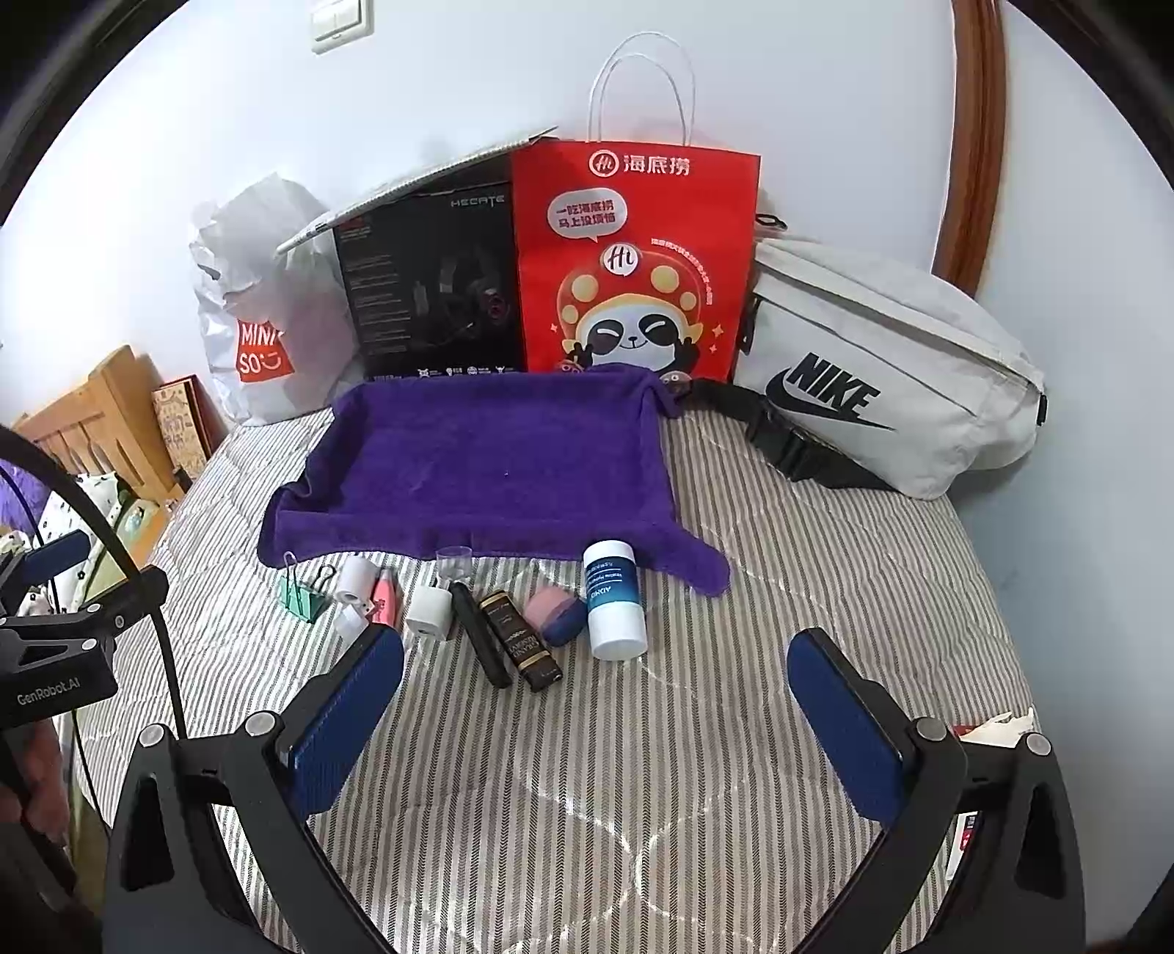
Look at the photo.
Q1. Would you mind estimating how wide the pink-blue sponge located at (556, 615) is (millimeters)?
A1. 42 millimeters

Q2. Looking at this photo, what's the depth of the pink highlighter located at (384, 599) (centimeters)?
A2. 30.1 centimeters

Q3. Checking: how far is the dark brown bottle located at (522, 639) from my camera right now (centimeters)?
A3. 28.4 centimeters

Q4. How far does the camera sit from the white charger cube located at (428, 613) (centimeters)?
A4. 27.9 centimeters

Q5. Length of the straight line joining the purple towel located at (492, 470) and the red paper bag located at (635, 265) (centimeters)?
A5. 24.0 centimeters

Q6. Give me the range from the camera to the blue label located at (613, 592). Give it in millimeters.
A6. 281 millimeters

